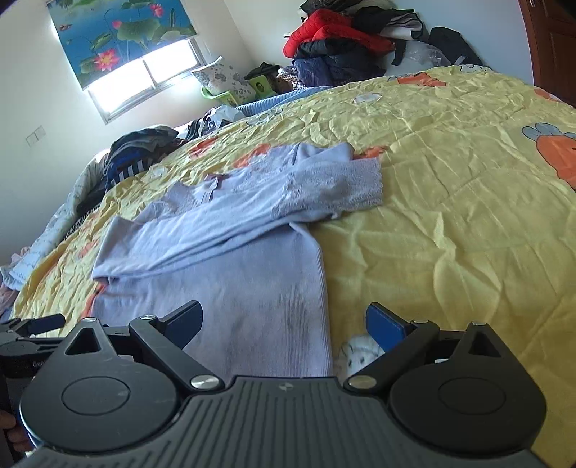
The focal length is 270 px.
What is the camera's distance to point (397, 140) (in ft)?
0.971

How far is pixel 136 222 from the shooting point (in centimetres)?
38.0

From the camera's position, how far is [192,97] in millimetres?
2143

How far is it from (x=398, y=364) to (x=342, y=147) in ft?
0.914

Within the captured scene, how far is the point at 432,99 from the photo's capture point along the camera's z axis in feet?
1.201

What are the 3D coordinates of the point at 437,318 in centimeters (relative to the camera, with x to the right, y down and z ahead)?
(8.7, 4.4, 13.0)

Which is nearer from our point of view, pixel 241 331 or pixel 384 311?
pixel 384 311

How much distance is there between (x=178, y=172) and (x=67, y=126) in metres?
1.873

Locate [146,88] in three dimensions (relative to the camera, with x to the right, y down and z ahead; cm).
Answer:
(-121.3, -134.7, 185.5)

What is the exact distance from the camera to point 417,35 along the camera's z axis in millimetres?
1139

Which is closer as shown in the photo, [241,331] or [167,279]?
[241,331]

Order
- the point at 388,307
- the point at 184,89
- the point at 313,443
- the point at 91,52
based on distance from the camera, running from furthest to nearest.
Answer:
the point at 184,89 → the point at 91,52 → the point at 388,307 → the point at 313,443

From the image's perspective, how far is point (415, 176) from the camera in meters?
0.232

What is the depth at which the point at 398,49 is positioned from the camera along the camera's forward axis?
1.180 m

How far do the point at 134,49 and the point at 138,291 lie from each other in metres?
2.466

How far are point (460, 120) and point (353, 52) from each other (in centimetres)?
125.9

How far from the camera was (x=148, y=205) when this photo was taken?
1.423ft

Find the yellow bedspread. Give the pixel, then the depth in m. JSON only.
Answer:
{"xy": [450, 187], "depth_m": 0.202}
